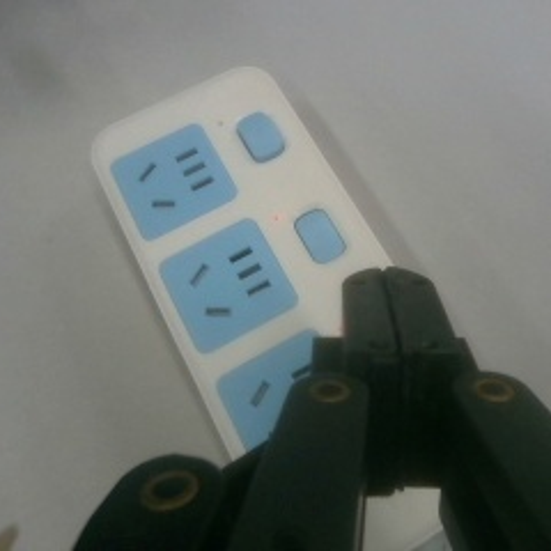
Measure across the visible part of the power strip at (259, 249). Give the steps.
True size: about 6.9 cm
Edge pixels: (157, 299), (354, 204)
Apparent size = sqrt((354 - 157)^2 + (299 - 204)^2) = 219 px
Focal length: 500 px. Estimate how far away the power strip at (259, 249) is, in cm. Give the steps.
Depth = focal length * true size / apparent size = 500 * 6.9 / 219 = 15.8 cm
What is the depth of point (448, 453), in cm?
7.5
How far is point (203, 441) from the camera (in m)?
0.169
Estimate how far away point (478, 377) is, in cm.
7.6
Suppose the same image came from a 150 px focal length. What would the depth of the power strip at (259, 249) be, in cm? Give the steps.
Depth = focal length * true size / apparent size = 150 * 6.9 / 219 = 4.7 cm
